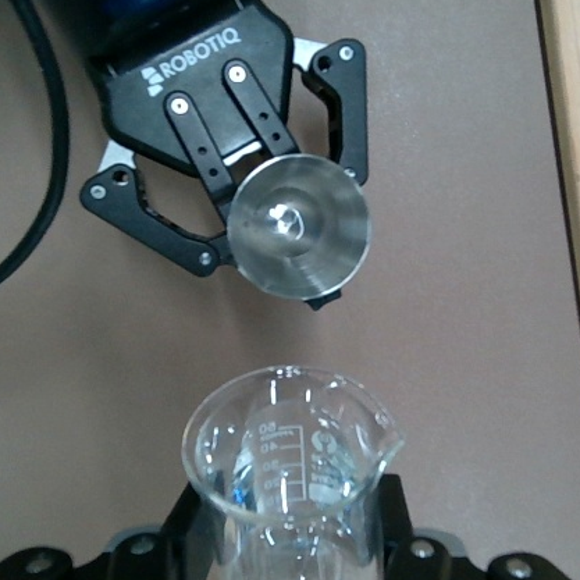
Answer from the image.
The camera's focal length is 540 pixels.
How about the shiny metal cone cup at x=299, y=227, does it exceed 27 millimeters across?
yes

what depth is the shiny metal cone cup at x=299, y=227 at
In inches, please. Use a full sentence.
From the lens, the shiny metal cone cup at x=299, y=227 is about 6.8 inches away.

